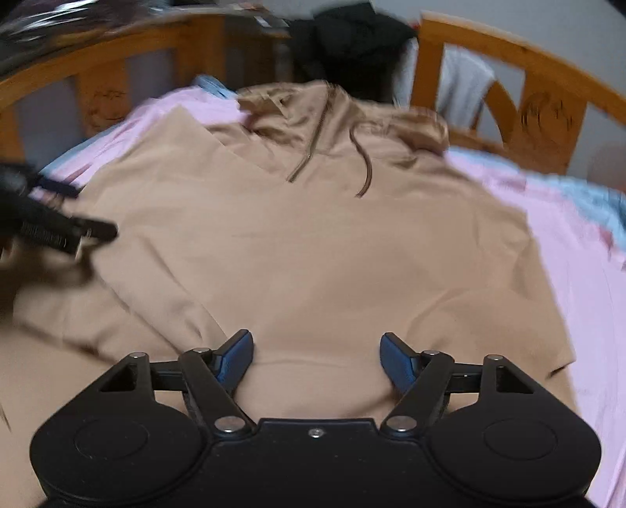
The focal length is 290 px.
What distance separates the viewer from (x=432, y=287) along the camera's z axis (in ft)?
0.656

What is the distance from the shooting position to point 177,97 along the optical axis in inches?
18.72

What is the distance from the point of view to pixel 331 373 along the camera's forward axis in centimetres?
15.0

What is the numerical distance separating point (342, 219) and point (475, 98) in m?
0.779

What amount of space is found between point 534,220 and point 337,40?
679 millimetres

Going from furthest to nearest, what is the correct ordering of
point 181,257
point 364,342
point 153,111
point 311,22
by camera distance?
point 311,22 → point 153,111 → point 181,257 → point 364,342

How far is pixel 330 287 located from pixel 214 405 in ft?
0.455

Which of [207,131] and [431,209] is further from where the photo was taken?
[207,131]

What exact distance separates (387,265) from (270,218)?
0.105 metres

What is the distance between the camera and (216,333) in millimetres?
157

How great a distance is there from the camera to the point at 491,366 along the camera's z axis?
0.078m

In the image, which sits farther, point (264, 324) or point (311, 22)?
point (311, 22)

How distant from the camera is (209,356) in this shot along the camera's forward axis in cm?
10.0

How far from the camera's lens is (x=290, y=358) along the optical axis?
154 mm

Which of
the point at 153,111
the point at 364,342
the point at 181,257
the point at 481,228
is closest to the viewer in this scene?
the point at 364,342

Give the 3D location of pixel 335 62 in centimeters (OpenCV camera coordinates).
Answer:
(4.9, -57.1, 66.8)

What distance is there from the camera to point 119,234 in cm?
21.3

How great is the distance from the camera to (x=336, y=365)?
154mm

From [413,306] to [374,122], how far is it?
286 millimetres

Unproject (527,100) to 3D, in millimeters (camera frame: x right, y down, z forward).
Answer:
(350, -279, 331)

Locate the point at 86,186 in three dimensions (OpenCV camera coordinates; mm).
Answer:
(-244, -86, 230)

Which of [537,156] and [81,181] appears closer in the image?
[81,181]

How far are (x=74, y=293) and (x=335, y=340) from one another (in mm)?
193
